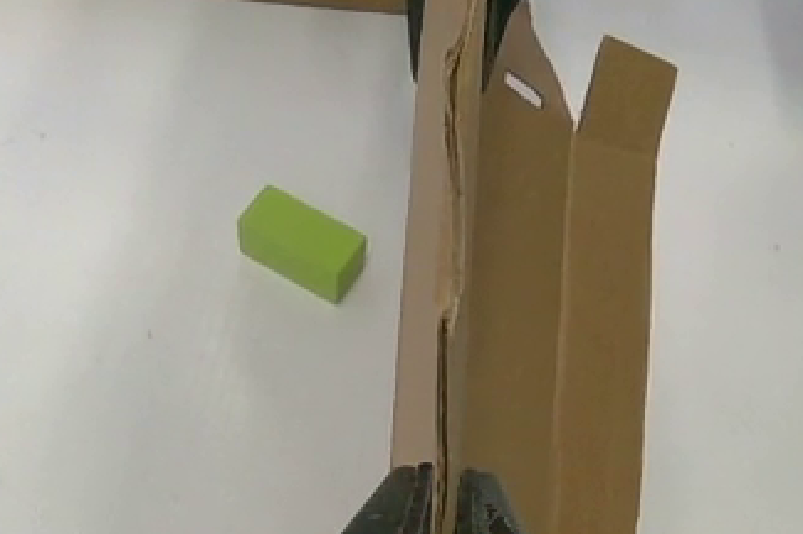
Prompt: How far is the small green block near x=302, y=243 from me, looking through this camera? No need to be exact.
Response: Approximately 41 centimetres.

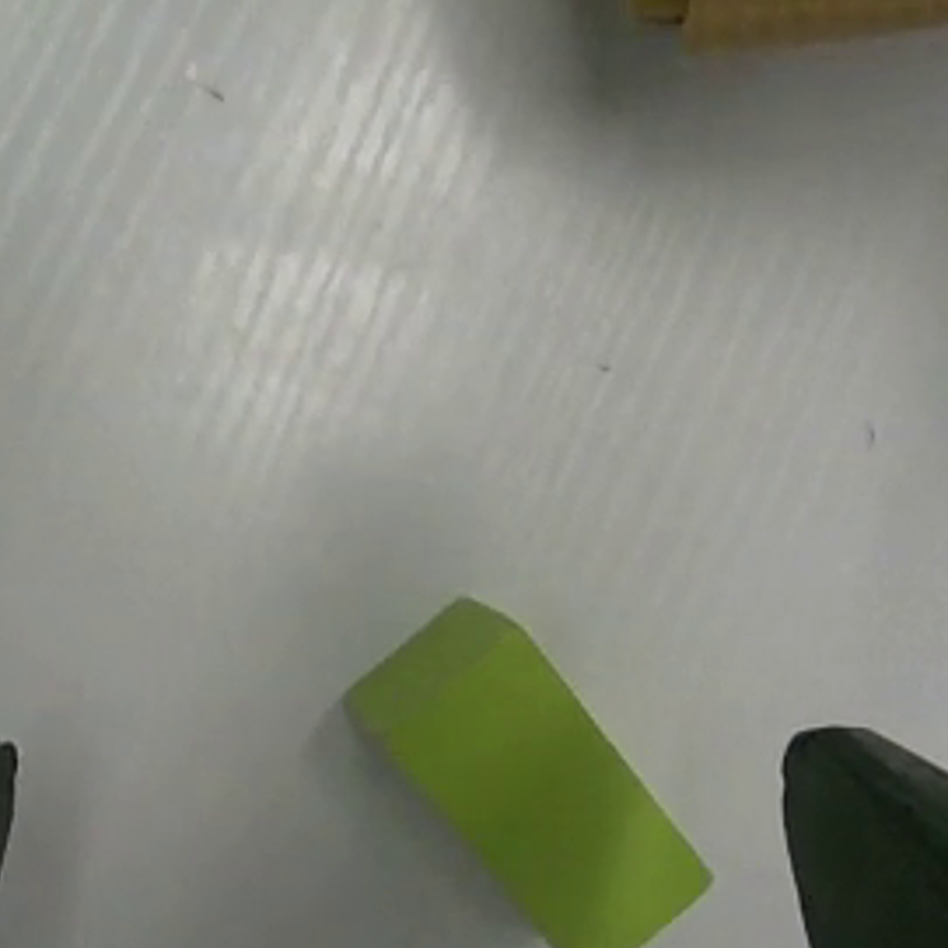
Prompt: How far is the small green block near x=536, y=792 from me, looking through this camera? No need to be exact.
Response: Approximately 19 centimetres.

